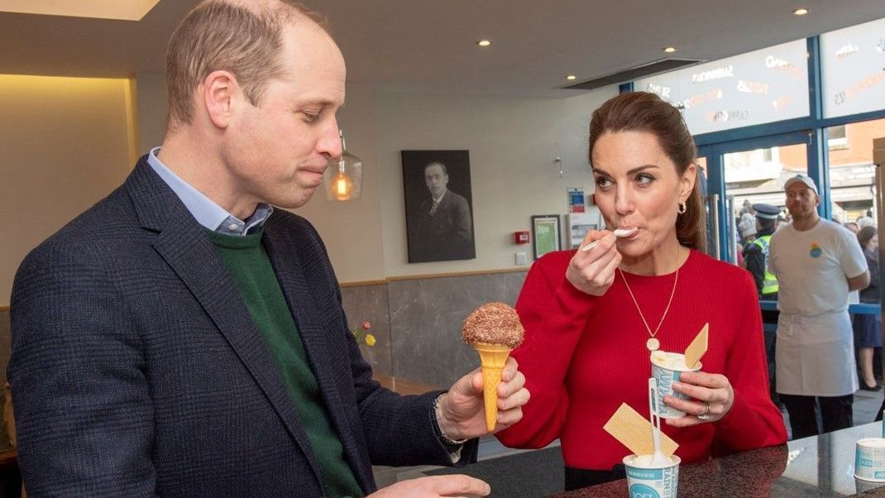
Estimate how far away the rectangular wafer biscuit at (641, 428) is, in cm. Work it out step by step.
Edge pixels: (615, 411), (671, 455)
Real size across the line of sight: about 13.3 cm
Size in pixels = sqrt((671 - 615)^2 + (455 - 411)^2) = 71 px
Focal length: about 820 px
Depth = focal length * real size / size in pixels = 820 * 13.3 / 71 = 153.6 cm
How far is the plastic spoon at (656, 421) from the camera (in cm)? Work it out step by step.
Edge pixels: (654, 378), (658, 464)
Real size across the line of sight: about 15.2 cm
Size in pixels = sqrt((658 - 654)^2 + (464 - 378)^2) = 86 px
Depth = focal length * real size / size in pixels = 820 * 15.2 / 86 = 144.9 cm
